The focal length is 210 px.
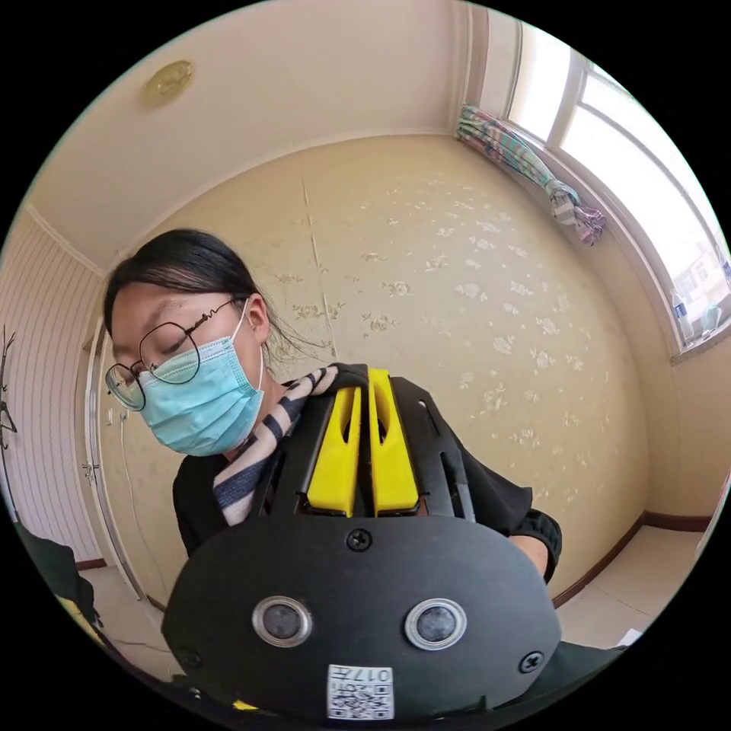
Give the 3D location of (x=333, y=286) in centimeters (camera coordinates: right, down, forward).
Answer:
(-15.5, -38.3, 90.9)

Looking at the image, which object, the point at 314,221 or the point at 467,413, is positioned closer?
the point at 467,413

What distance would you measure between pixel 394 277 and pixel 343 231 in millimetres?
423

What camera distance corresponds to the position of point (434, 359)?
2.614ft

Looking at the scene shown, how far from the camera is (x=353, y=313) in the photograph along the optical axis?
86.9cm

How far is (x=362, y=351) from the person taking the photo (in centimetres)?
82.6

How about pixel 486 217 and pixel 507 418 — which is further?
pixel 486 217

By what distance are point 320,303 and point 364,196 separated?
838 millimetres

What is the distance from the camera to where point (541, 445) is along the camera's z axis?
0.68 metres

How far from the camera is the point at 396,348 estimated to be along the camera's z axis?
819 millimetres

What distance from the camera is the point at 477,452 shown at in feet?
2.28

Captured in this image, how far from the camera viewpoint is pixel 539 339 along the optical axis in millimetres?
788

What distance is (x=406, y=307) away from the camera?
86.0cm

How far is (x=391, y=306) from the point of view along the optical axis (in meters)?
0.86

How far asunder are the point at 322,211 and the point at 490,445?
1473 millimetres

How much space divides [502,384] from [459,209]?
1.05 metres

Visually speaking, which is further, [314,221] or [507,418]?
[314,221]

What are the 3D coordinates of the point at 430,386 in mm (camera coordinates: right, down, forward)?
(227, 49, 773)

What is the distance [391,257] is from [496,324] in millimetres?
562

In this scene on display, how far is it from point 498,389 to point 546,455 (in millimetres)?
362

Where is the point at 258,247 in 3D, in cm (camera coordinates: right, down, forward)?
(-63.1, -72.0, 101.7)
